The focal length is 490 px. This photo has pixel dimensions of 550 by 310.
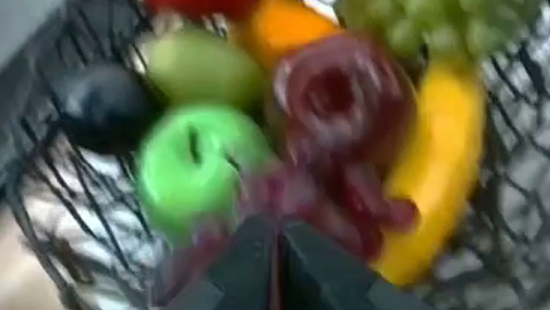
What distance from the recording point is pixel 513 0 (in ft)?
0.77

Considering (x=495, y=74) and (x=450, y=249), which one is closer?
(x=450, y=249)

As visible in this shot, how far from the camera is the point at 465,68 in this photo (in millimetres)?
258

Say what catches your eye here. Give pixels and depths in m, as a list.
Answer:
- banana (435, 160): 0.235 m

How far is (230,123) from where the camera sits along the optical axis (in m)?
0.25

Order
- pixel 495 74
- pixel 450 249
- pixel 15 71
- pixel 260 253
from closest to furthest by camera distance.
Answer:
pixel 260 253
pixel 450 249
pixel 495 74
pixel 15 71

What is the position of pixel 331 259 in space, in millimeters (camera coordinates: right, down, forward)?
(9, 17, 82)

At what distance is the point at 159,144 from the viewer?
0.805 ft

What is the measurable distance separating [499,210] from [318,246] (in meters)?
0.20

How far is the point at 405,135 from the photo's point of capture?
0.24 meters

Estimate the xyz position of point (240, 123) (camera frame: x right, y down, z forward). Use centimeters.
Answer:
(-1.8, -1.6, 24.7)

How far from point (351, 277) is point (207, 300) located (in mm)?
23

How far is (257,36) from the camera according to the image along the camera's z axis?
0.30 meters

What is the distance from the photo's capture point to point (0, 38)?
2.15m

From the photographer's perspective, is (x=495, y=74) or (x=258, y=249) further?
(x=495, y=74)

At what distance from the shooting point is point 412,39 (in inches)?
10.55

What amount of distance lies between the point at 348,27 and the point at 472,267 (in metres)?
0.15

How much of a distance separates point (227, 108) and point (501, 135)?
156mm
